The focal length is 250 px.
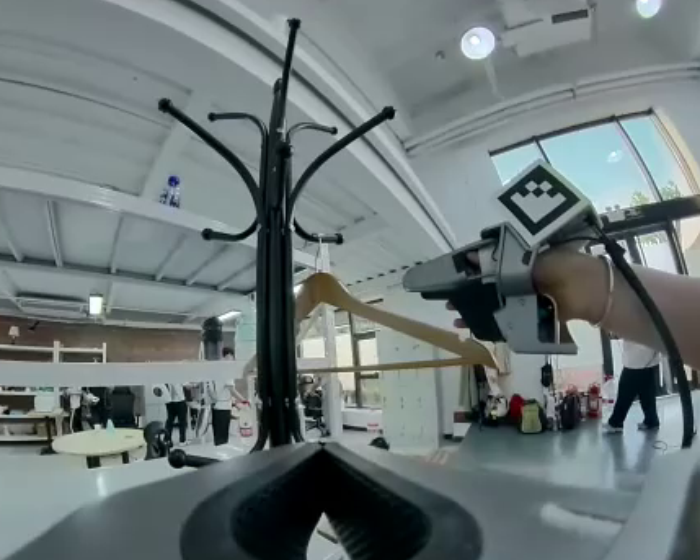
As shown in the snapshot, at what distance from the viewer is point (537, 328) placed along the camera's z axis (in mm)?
187

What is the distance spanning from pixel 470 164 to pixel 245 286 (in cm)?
424.4

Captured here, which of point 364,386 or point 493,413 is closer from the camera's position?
point 493,413

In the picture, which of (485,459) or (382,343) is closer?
(485,459)

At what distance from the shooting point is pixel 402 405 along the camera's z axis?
3415 mm

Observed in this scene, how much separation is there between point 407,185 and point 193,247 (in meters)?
1.964

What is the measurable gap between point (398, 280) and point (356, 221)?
1.820 m

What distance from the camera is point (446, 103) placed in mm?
3949

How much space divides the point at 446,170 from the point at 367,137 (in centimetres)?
302.6

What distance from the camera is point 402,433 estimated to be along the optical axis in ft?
10.806

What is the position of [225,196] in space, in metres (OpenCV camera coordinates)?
(-1.048, -0.750, 1.948)

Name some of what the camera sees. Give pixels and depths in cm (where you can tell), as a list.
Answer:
- coat rack (274, 311): 29.9 cm
- hanger (389, 324)

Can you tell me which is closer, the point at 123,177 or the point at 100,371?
the point at 100,371

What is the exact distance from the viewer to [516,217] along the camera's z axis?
0.196 m

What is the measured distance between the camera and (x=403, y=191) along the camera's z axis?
7.072 ft

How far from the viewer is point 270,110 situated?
3.549 feet

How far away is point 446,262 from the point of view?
24.7 cm

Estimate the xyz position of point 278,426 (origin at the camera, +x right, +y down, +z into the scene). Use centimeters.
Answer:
(-8.5, 17.8, 25.6)
